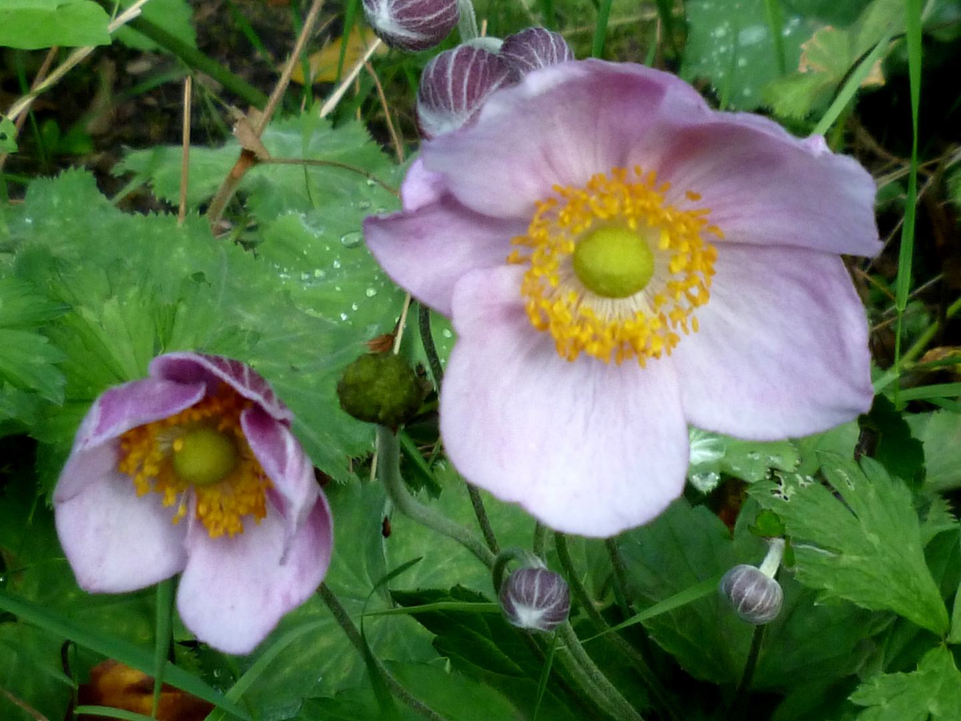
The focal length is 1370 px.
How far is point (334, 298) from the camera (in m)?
0.240
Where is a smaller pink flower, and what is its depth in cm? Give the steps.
Location: (201, 485)
Opposite edges: (109, 390), (287, 609)
Size in pixels = √((287 - 109)² + (609 - 390)²) = 282 px
Actual size ≈ 4.2 cm
Distance = focal length × actual size / size in pixels = 1370 × 4.2 / 282 = 20.4 cm
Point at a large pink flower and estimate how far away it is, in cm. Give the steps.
Location: (629, 288)
Opposite edges: (399, 284), (849, 280)
Size in pixels = √((849 - 399)² + (284 - 280)²) = 450 px
Actual size ≈ 6.2 cm
Distance = focal length × actual size / size in pixels = 1370 × 6.2 / 450 = 18.9 cm
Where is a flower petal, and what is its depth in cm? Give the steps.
Location: (560, 133)
Opposite edges: (434, 170), (690, 87)
Size in pixels = √((690 - 434)² + (170 - 87)²) = 269 px
Actual size ≈ 3.5 cm
Distance = focal length × actual size / size in pixels = 1370 × 3.5 / 269 = 17.8 cm
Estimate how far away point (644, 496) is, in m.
0.186
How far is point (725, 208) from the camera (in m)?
0.188
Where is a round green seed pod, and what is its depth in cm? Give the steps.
Location: (380, 389)
Opposite edges: (340, 380), (423, 399)
Size in pixels = √((423 - 340)² + (399 - 380)²) = 85 px
Actual size ≈ 1.1 cm
Distance = focal length × actual size / size in pixels = 1370 × 1.1 / 85 = 17.7 cm
